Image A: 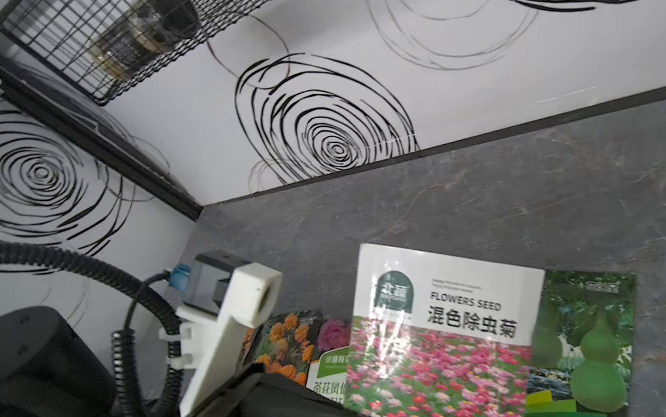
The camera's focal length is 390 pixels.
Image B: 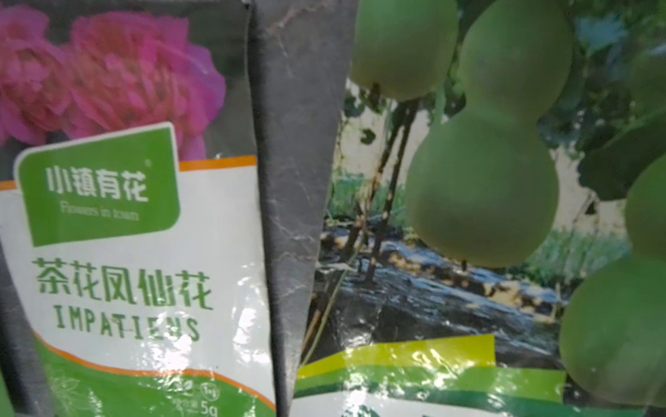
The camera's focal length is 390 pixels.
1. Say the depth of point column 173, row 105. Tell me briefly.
About 5.0 in from the camera.
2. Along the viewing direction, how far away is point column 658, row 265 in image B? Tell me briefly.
It's about 3.2 in away.
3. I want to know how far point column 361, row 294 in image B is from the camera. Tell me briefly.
4.5 in, roughly.
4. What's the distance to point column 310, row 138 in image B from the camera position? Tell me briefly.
Close to 4.6 in.
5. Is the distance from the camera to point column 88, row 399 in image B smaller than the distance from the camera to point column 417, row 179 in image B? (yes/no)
No
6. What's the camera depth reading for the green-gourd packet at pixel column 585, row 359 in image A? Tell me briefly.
Close to 11.8 in.
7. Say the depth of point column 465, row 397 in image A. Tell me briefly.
Estimated at 8.5 in.
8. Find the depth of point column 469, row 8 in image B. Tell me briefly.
3.7 in from the camera.
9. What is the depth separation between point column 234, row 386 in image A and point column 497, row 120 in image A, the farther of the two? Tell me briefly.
Around 10.5 in, I think.
